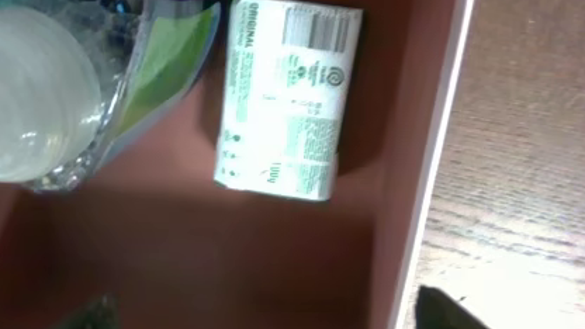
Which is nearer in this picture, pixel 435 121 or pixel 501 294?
pixel 435 121

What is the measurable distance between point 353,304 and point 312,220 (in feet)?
0.188

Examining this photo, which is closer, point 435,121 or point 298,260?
point 435,121

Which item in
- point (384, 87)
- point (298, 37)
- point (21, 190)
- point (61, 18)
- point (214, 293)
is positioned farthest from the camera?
point (214, 293)

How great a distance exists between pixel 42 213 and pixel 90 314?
205 millimetres

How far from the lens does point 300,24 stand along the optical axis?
180mm

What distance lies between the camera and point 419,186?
136 mm

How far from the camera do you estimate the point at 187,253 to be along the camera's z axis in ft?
0.869

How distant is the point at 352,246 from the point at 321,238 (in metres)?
0.017

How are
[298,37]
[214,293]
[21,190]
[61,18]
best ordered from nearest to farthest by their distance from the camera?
[61,18], [298,37], [21,190], [214,293]

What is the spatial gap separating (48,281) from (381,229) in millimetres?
188

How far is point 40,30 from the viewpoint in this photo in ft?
0.336

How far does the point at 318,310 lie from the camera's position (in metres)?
0.268

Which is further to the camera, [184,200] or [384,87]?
[184,200]

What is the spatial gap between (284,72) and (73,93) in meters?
0.098

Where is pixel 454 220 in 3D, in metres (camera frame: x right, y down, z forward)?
(0.081, 0.028, 0.239)

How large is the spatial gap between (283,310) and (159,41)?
185 mm

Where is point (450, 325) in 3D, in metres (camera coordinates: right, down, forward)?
(0.027, 0.027, 0.081)

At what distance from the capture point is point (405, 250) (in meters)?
0.144

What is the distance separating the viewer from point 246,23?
18.2cm

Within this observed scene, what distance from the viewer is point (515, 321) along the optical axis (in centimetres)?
25.9

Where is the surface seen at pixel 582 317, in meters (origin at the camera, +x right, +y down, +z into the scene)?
(0.151, 0.080, 0.253)

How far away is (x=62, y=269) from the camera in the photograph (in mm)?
265
